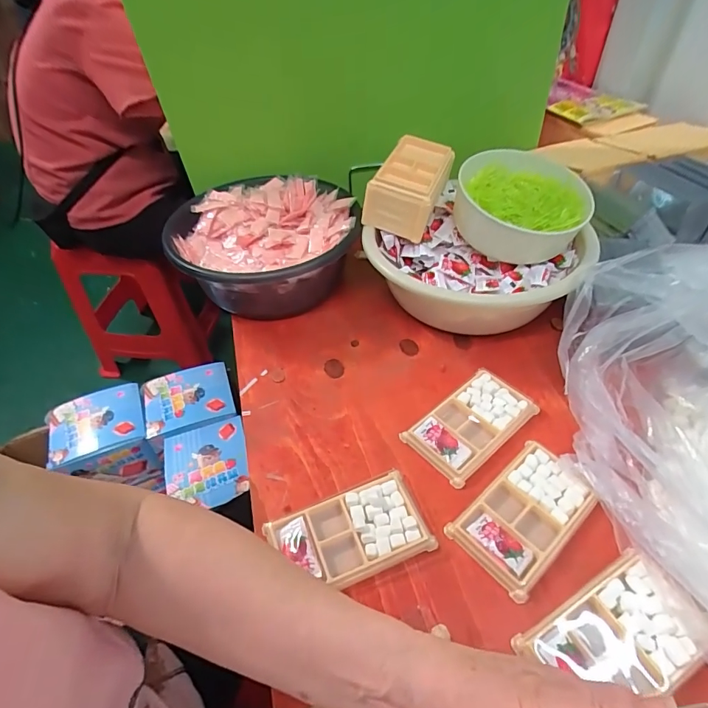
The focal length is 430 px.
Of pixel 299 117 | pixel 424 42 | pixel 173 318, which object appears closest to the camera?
pixel 424 42

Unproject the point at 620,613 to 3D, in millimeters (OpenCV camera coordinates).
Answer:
(207, 202, 336)

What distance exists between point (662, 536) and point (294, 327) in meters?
0.45

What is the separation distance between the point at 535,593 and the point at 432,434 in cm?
16.3

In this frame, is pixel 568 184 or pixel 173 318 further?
pixel 173 318

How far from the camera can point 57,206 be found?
3.287ft

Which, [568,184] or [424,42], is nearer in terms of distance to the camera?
[424,42]

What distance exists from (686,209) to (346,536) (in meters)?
0.62

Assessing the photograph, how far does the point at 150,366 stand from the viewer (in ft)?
4.56

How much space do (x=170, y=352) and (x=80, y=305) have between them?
27.4cm

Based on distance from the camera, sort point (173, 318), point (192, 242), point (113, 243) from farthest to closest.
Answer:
point (173, 318), point (113, 243), point (192, 242)

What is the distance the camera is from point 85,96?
876 millimetres

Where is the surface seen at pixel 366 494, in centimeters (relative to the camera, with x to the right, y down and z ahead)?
(1.1, 13.2, 40.8)

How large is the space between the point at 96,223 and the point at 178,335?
15.28 inches

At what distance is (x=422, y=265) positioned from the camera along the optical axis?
567 mm

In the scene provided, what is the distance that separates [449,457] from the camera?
17.23 inches

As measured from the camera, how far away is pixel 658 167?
0.66 meters

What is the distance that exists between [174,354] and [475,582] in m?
1.19

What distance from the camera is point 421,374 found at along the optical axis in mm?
518

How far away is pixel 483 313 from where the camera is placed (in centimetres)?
49.0

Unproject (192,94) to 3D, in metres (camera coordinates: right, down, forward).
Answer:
(-0.179, -0.287, 0.480)

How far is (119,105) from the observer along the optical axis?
0.89 metres

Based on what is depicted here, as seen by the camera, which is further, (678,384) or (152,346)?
(152,346)
